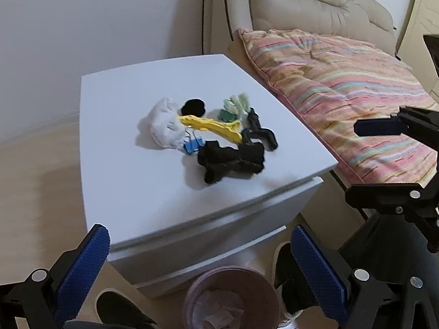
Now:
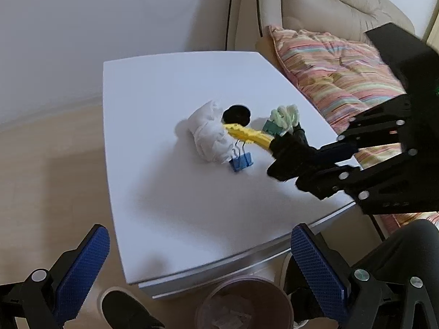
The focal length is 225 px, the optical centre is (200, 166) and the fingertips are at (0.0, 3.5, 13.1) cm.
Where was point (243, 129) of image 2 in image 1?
[197, 118]
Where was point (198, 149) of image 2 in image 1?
[154, 137]
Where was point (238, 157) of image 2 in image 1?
[190, 141]
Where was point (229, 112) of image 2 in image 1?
[186, 106]
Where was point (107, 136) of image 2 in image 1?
[82, 141]
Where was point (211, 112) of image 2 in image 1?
[165, 106]
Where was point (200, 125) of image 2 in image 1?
[154, 117]
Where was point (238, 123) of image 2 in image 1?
[192, 114]
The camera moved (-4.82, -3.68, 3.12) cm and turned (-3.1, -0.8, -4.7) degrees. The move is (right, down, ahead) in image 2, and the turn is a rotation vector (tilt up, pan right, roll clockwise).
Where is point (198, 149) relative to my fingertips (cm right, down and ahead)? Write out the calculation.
In image 1: (154, 137)
Lens distortion: small
Without the rotation = (154, 137) rotated by (3.1, 0.8, 4.7) degrees = (160, 121)
Shift in x = 160 − 198 = -38 px
Pixels from centre = 160 − 200 = -40 px
Depth = (focal length × move right − pixels from centre × move ahead) / shift = (225 × (-4.82) − (-40) × 3.12) / (-38) = (-1084.5 − (-124.8)) / (-38) = -959.7 / (-38) = 25.3 cm
Right of the camera = (x − centre x) × depth / focal length = (198 − 200) × 25.3 / 225 = -0.2 cm
Down from the camera = (y − centre y) × depth / focal length = (149 − 166) × 25.3 / 225 = -1.9 cm
From the fingertips = (right, down, depth) − fingertips = (-0.2, -1.9, 25.3) − (0.0, 3.5, 13.1) = (-0.2, -5.4, 12.2) cm
If I closed now, would that point be between the fingertips? no
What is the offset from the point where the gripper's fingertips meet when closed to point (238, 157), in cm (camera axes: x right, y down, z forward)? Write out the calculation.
In image 1: (190, 141)
Lens distortion: small
Without the rotation = (190, 141) rotated by (3.1, 0.8, 4.7) degrees = (196, 128)
Shift in x = 196 − 238 = -42 px
Pixels from centre = 196 − 200 = -4 px
Depth = (focal length × move right − pixels from centre × move ahead) / shift = (225 × (-4.82) − (-4) × 3.12) / (-42) = (-1084.5 − (-12.48)) / (-42) = -1072.02 / (-42) = 25.5 cm
Right of the camera = (x − centre x) × depth / focal length = (238 − 200) × 25.5 / 225 = 4.3 cm
Down from the camera = (y − centre y) × depth / focal length = (157 − 166) × 25.5 / 225 = -1.0 cm
From the fingertips = (right, down, depth) − fingertips = (4.3, -1.0, 25.5) − (0.0, 3.5, 13.1) = (4.3, -4.5, 12.4) cm
If I closed now, would that point be between the fingertips? no
